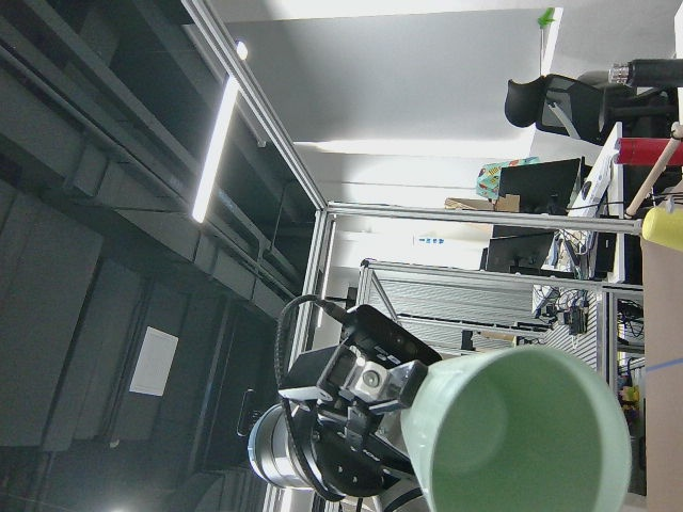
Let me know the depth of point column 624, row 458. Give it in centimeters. Estimated at 17.4 cm.
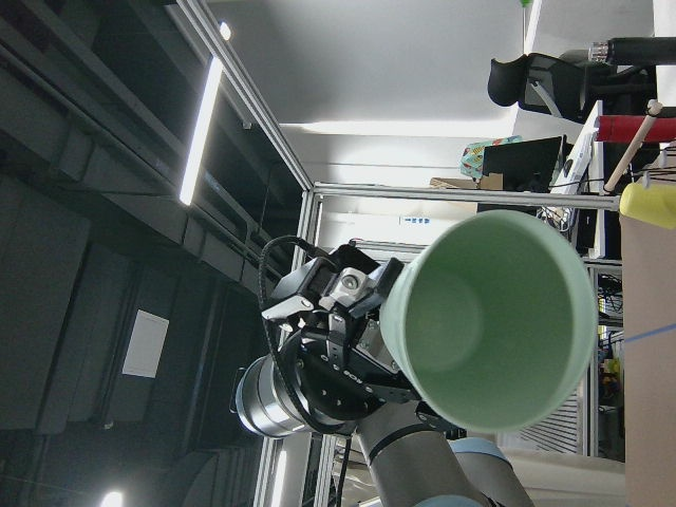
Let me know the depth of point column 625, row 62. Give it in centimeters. Estimated at 132.0 cm.
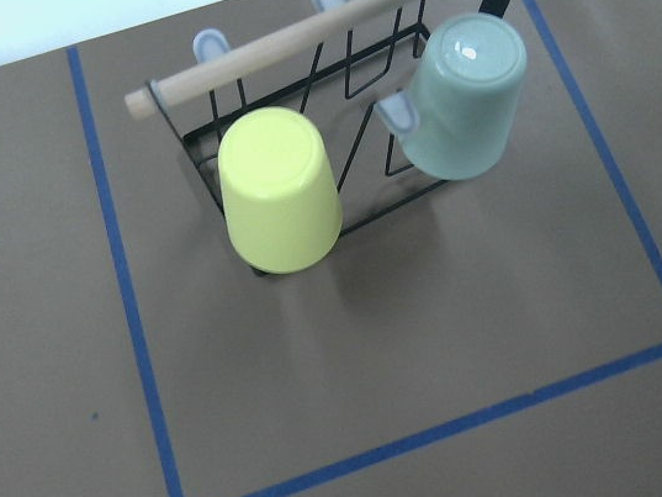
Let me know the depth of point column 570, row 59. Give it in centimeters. Estimated at 50.0 cm.
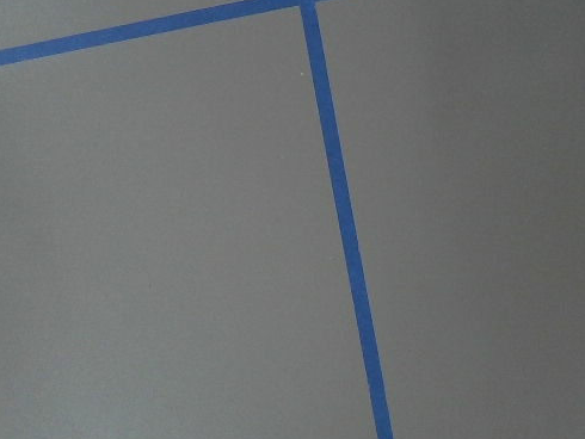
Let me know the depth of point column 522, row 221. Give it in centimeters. Estimated at 36.6 cm.
